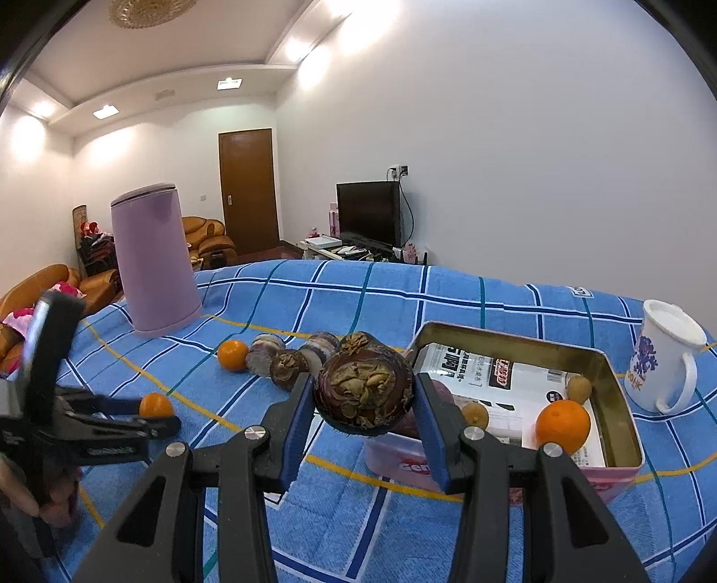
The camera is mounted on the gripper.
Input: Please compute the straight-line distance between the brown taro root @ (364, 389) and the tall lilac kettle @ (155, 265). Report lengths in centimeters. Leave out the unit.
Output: 38.8
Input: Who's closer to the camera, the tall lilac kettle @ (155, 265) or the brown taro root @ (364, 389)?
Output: brown taro root
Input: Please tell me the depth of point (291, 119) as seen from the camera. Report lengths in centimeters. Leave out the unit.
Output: 310.2
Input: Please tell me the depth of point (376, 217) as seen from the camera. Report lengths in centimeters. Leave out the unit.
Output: 187.1
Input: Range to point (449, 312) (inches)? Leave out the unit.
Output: 12.8
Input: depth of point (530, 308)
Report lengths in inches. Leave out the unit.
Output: 11.7
